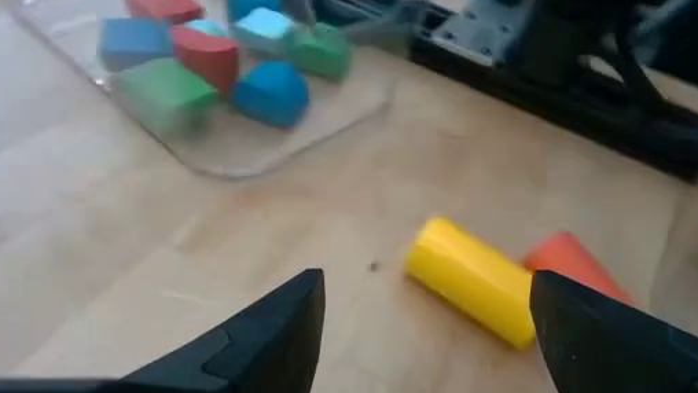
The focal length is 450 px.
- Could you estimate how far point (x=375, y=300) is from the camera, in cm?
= 19.0
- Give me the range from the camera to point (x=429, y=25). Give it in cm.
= 36.5
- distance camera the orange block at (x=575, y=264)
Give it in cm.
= 18.3
